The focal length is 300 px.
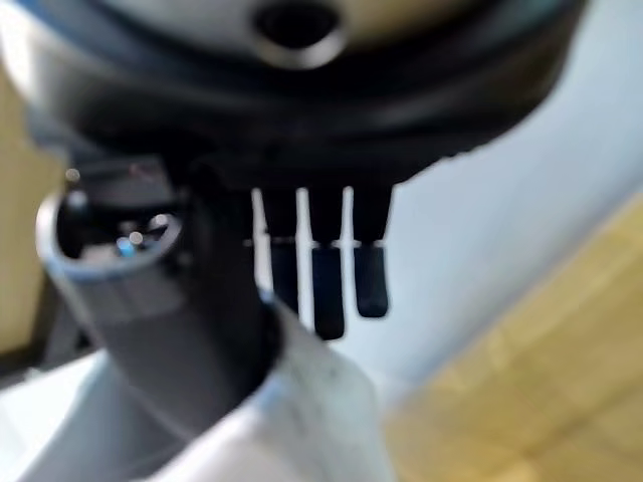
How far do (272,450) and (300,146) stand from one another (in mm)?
60

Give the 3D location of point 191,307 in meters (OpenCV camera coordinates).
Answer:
(-0.026, 0.011, 0.060)

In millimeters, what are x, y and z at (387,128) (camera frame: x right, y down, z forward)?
(12, -22, 55)

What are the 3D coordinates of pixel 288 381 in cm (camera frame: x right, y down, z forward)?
(-0.8, 3.3, 7.6)

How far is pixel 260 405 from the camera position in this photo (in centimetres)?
6.9

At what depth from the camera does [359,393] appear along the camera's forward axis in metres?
0.090

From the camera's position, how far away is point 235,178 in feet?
0.211

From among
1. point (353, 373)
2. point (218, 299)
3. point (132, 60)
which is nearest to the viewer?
point (132, 60)

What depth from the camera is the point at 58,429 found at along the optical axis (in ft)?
0.246

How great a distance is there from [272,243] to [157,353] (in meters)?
0.089

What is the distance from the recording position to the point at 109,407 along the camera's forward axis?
0.076 meters

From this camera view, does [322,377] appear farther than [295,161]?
Yes

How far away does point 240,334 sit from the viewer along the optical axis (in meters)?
0.074

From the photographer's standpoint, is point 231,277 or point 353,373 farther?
point 353,373

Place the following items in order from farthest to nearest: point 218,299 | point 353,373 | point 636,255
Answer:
1. point 636,255
2. point 353,373
3. point 218,299

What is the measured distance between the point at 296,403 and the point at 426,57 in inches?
2.94

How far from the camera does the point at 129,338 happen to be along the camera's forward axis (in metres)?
0.061

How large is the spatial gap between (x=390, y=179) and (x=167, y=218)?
0.050 meters

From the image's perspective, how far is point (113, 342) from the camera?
0.200 ft

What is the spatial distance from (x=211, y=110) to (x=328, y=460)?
76mm

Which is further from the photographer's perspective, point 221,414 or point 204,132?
point 221,414

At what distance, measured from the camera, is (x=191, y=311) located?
2.40 inches
